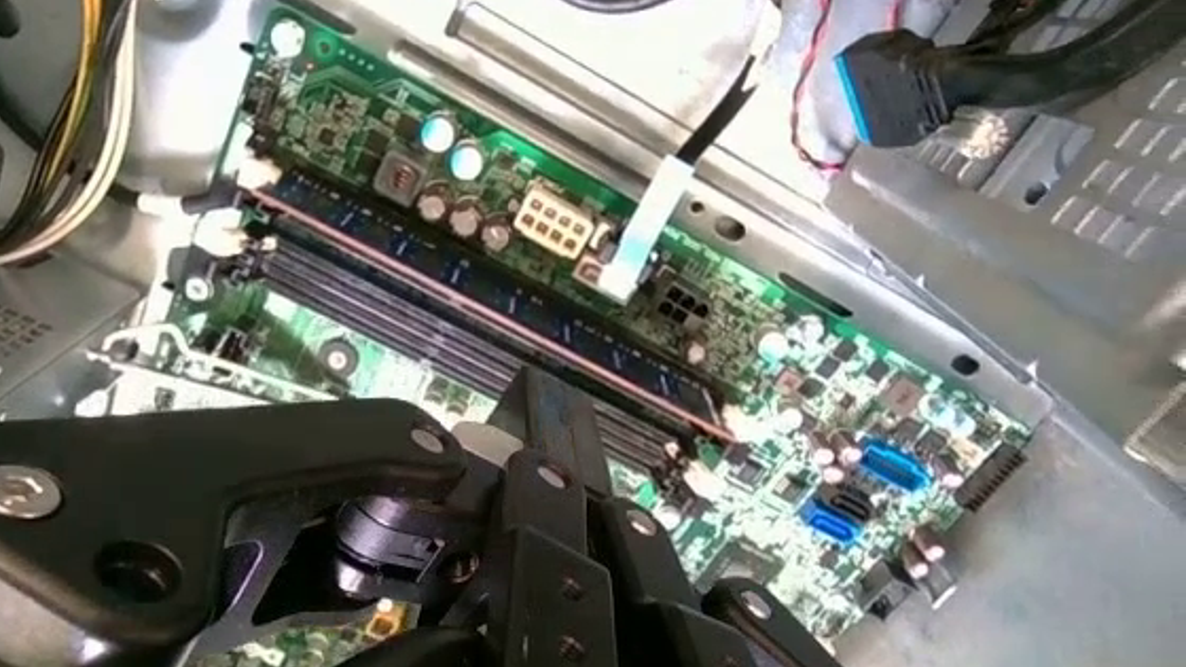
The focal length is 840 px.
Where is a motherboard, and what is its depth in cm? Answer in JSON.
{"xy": [420, 255], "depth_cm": 21.0}
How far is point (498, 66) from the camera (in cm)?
21.8
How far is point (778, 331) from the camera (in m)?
0.234
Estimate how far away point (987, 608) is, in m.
0.245
